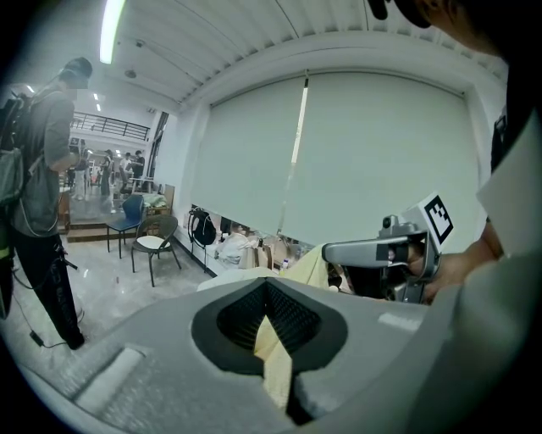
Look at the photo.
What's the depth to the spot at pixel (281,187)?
From where the picture was taken, the spot at pixel (281,187) is about 3.9 ft away.
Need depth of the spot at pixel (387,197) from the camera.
The camera sees the spot at pixel (387,197) at a depth of 2.4 ft.
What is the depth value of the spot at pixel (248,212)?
The camera's distance to the spot at pixel (248,212) comes out to 4.5 ft.
